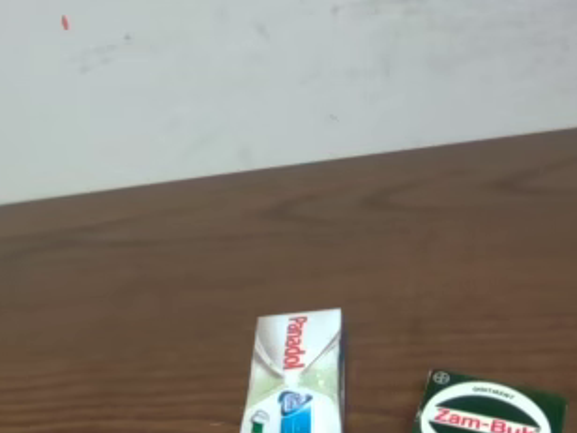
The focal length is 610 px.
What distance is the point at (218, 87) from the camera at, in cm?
58.4 centimetres
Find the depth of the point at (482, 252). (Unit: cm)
43.7 centimetres
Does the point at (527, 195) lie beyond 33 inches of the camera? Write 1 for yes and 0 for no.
0
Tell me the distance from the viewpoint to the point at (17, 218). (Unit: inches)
23.6 inches
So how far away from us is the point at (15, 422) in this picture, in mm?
343 millimetres
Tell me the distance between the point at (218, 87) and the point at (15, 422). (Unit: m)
0.354 metres
